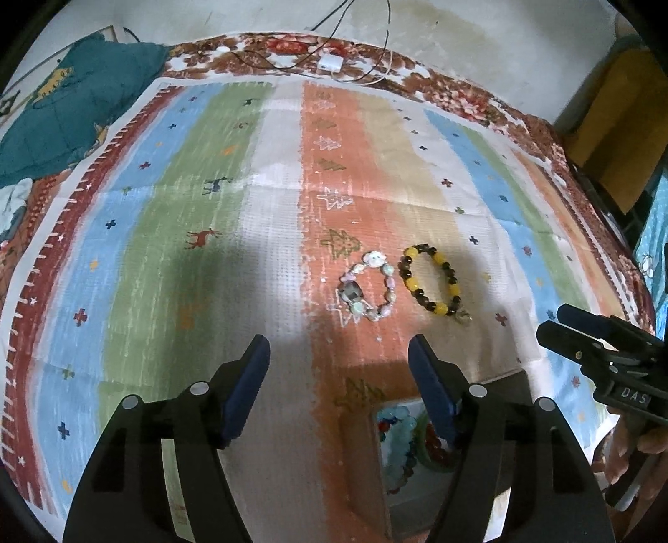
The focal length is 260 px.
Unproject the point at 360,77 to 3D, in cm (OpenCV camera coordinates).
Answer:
(6.2, -56.5, 56.9)

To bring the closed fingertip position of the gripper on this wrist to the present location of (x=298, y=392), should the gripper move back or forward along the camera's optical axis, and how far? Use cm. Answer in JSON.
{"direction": "forward", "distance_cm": 4.8}

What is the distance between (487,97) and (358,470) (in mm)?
1198

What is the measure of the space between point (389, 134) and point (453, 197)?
0.580 feet

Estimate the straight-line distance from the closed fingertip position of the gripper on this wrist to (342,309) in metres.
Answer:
0.09

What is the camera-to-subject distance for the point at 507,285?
0.29 m

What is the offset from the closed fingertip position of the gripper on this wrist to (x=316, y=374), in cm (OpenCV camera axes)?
(-1.7, 4.1, 5.9)

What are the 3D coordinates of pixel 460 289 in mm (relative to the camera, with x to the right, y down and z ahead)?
(140, 15, 270)

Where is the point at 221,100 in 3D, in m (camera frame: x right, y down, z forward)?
(-0.231, -0.347, 0.380)

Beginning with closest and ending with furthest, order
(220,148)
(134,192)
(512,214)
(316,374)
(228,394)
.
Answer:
(228,394)
(316,374)
(134,192)
(220,148)
(512,214)

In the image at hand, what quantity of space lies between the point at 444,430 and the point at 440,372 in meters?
0.02

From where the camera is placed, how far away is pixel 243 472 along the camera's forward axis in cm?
13.3

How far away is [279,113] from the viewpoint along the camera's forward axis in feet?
1.25

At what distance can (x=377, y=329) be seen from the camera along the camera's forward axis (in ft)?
0.73

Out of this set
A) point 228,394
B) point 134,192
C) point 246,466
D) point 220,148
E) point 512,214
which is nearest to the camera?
point 228,394

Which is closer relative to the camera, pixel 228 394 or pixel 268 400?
pixel 228 394

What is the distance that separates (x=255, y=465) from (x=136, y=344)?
135 mm

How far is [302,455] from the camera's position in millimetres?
153

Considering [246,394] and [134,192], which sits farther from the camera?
[134,192]

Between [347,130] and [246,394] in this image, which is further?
[347,130]

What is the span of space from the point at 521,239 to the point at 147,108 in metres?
0.77

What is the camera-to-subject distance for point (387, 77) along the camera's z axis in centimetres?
59.9

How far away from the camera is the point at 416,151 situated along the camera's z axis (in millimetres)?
412

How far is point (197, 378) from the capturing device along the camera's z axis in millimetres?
162

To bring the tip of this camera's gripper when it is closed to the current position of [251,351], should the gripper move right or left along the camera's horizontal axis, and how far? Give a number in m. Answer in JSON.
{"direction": "left", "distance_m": 0.035}

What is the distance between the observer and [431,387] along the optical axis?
3.32 inches

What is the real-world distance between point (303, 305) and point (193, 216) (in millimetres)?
153
